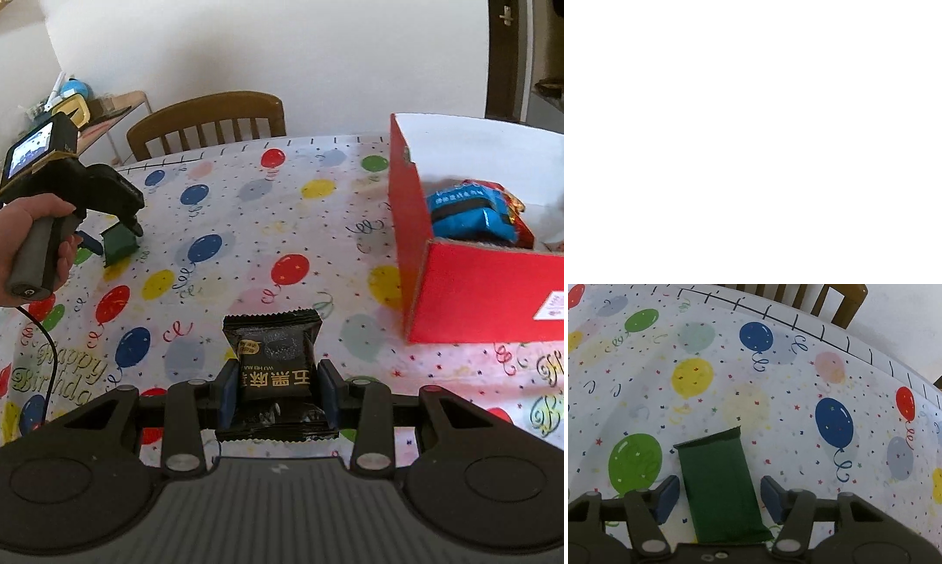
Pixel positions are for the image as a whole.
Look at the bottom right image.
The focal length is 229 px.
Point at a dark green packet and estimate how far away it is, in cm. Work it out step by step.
Position in the image: (719, 488)
Endpoints: (688, 502), (752, 484)
Apparent size = √((752 - 688)² + (502 - 484)²) = 66 px
Actual size ≈ 4.7 cm
Depth = focal length · actual size / apparent size = 229 · 4.7 / 66 = 16.3 cm
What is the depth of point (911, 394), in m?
0.228
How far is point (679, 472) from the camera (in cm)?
16.9
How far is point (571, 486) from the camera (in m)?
0.151
